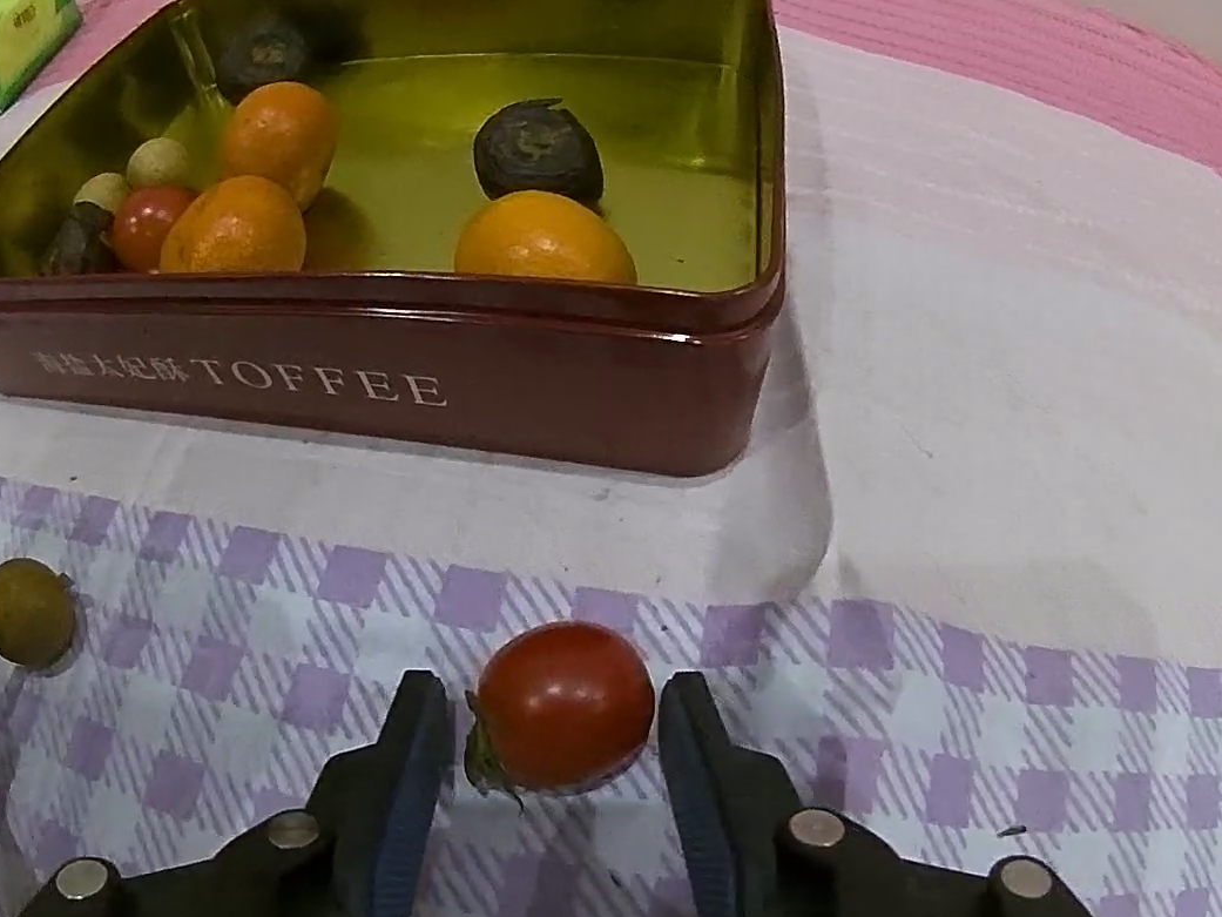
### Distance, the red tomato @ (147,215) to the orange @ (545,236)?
12 cm

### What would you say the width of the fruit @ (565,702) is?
3 cm

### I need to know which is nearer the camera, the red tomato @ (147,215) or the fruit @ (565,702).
The fruit

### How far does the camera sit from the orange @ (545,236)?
14 cm

